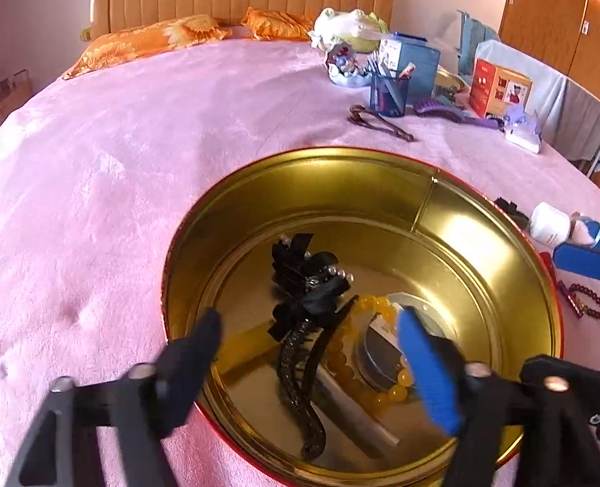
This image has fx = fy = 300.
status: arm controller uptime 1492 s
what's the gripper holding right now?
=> nothing, it's open
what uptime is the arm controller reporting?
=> 1492 s
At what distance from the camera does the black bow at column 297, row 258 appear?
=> 0.230 meters
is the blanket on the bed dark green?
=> no, it's pink
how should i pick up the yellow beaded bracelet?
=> grip it gently by a few beads and lift slowly so the string doesn't snag or snap.
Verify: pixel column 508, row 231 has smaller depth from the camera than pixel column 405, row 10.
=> yes
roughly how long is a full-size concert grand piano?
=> a concert grand is usually about 2.7 meters long, or roughly 9 feet.
